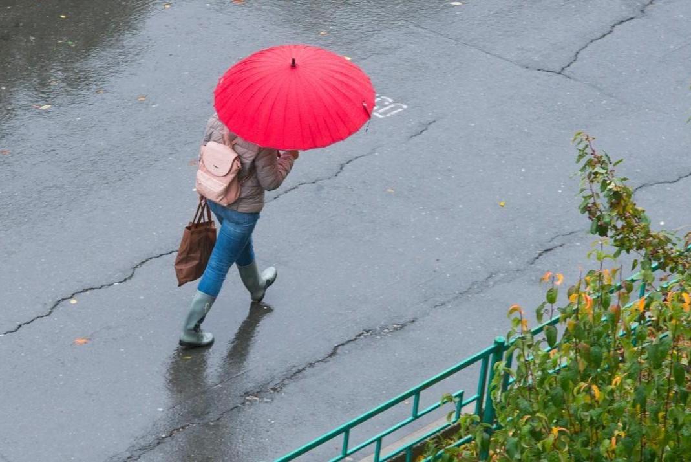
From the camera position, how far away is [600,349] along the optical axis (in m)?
7.51

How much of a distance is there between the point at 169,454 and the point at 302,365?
1.57 meters

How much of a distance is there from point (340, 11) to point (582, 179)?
1206 centimetres

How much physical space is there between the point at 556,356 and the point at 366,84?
4.31 metres

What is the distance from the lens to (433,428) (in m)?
11.2

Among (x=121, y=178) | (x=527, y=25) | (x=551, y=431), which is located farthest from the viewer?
(x=527, y=25)

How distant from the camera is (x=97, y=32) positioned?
809 inches

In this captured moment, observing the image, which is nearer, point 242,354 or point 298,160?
point 242,354

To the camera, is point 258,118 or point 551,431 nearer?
point 551,431

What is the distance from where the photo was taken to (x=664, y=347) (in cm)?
718

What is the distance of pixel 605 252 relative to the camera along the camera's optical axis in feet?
49.2

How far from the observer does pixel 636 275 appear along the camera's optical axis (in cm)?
856

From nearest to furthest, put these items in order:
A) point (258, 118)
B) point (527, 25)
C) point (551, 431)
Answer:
point (551, 431)
point (258, 118)
point (527, 25)

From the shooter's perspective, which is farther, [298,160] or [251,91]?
[298,160]

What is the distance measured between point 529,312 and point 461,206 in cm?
220

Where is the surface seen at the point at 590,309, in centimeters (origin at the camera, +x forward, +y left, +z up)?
(762, -88, -28)

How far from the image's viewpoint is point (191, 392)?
12500mm

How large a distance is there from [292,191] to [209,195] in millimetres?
4204

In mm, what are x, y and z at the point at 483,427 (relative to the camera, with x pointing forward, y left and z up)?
(8094, -526, -749)

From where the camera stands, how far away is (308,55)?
11.9 m

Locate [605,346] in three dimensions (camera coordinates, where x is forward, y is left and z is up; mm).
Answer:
(7668, -943, -418)

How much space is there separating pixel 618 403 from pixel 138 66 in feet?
42.5

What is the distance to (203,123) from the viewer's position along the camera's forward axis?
17766 millimetres
